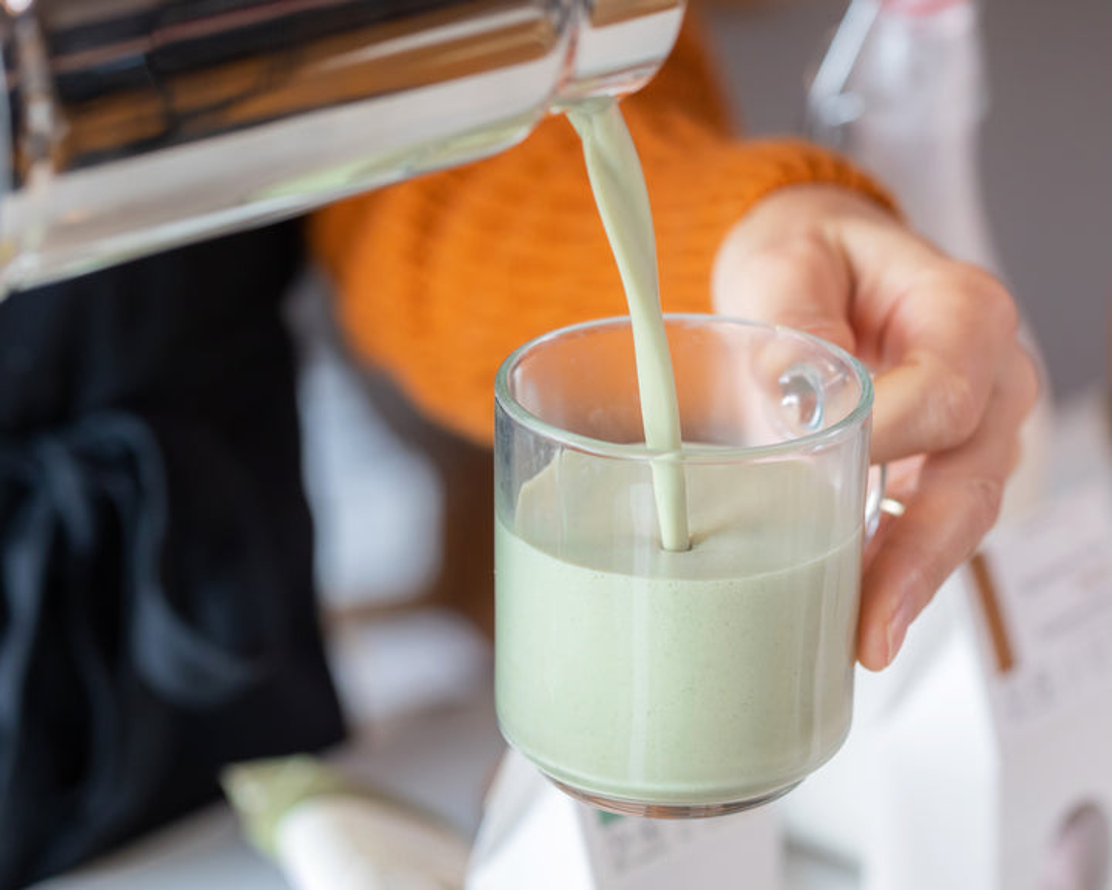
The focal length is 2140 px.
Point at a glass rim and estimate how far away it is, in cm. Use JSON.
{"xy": [701, 451], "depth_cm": 43.2}
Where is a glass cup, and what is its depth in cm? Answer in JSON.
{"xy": [703, 612], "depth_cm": 44.8}
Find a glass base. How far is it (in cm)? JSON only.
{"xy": [669, 807], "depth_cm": 46.6}
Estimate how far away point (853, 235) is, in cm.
57.4
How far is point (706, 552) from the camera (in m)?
0.451
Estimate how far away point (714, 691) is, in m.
0.455
